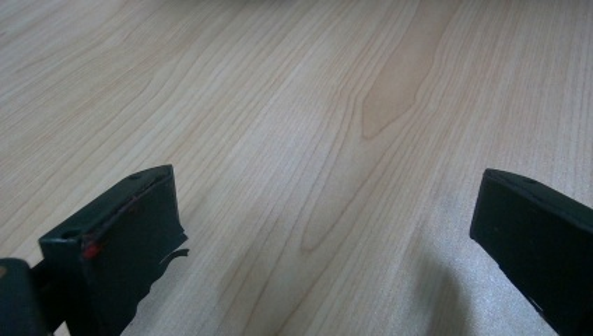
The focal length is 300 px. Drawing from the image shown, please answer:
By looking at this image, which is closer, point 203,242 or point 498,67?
point 203,242

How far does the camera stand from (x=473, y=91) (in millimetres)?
148

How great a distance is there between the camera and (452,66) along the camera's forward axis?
0.521 feet

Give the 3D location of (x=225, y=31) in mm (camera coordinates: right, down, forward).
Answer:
(-46, -90, 198)

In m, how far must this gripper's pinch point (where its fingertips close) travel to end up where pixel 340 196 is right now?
0.014

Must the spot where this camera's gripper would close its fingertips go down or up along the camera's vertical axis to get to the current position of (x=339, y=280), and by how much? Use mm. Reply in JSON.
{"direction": "down", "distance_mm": 32}

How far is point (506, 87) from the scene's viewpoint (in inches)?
5.79

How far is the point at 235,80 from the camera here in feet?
0.558

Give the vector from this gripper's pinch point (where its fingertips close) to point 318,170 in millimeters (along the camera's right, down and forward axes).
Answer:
(0, -7, 19)

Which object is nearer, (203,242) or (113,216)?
(113,216)

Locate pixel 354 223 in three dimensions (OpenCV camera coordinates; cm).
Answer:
(2.2, 2.1, 11.7)

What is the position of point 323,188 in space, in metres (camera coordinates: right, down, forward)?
(0.011, 0.008, 0.127)

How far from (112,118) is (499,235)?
18.1 centimetres

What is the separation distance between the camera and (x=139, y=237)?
0.239ft

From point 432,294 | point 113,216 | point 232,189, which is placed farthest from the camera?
point 232,189

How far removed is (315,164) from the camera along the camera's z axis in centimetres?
13.4

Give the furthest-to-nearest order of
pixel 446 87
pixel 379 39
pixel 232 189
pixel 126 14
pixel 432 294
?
pixel 126 14 → pixel 379 39 → pixel 446 87 → pixel 232 189 → pixel 432 294

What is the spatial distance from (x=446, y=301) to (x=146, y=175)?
0.101 m

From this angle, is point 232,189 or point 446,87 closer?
point 232,189

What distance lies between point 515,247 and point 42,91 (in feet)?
0.804

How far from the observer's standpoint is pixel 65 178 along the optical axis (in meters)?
0.144

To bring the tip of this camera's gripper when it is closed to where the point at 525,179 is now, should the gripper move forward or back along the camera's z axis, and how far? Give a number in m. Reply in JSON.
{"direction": "back", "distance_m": 0.036}

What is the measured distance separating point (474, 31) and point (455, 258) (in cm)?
13.7

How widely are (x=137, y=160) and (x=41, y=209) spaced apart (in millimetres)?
46

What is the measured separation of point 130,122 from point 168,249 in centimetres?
10.2

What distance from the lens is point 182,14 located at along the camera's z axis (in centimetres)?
21.6

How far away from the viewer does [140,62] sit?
0.190 m
